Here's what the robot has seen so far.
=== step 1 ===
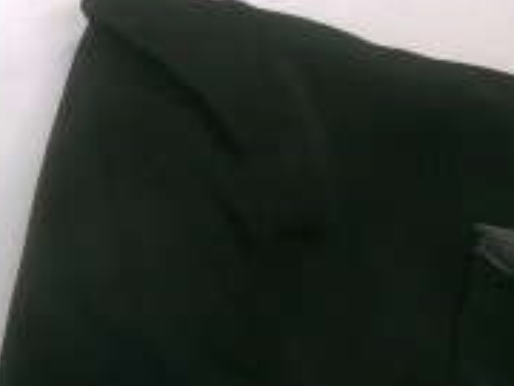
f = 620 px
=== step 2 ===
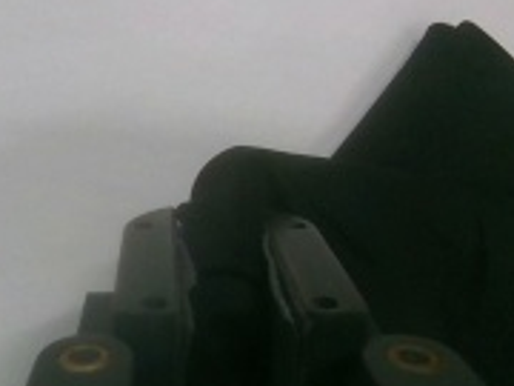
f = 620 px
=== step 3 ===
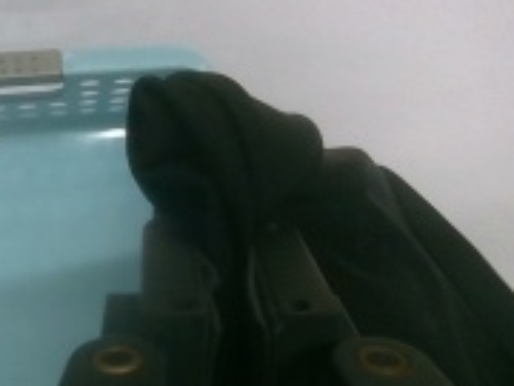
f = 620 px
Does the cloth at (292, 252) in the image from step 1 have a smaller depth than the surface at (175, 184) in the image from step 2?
No
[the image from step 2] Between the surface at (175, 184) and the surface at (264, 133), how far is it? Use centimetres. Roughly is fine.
3 cm
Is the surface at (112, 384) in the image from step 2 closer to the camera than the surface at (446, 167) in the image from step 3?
Yes
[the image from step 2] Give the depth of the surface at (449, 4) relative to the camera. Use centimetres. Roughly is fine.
23 cm
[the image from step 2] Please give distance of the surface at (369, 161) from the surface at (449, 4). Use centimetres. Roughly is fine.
8 cm
